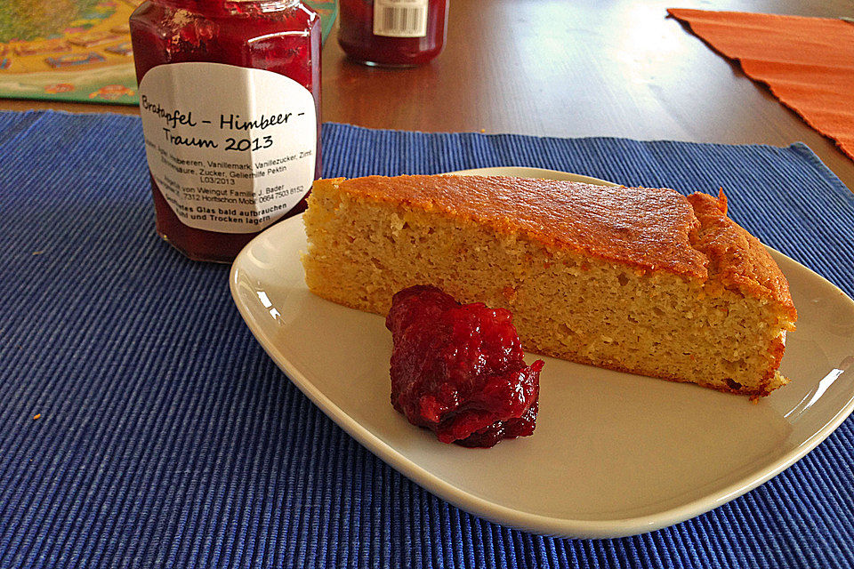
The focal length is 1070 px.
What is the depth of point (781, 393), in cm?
26.2
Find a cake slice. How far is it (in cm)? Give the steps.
Pixel: (566, 268)
Edge pixels: (306, 215), (793, 318)
Size in the image = sqrt((793 - 306)**2 + (318 - 215)**2) = 498 px
True size ~ 12.8 cm
Depth = focal length * true size / size in the image = 1070 * 12.8 / 498 = 27.5 cm
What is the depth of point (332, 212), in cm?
28.2
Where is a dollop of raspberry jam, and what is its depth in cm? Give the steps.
Pixel: (460, 369)
Edge pixels: (394, 296), (520, 435)
Size in the image = sqrt((520 - 394)**2 + (435 - 296)**2) = 188 px
True size ~ 4.2 cm
Depth = focal length * true size / size in the image = 1070 * 4.2 / 188 = 23.9 cm
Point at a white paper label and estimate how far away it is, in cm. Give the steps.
Pixel: (228, 142)
Edge pixels: (140, 82), (302, 196)
Size in the image = sqrt((302 - 140)**2 + (196 - 82)**2) = 198 px
True size ~ 5.3 cm
Depth = focal length * true size / size in the image = 1070 * 5.3 / 198 = 28.6 cm
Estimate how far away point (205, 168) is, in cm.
28.8
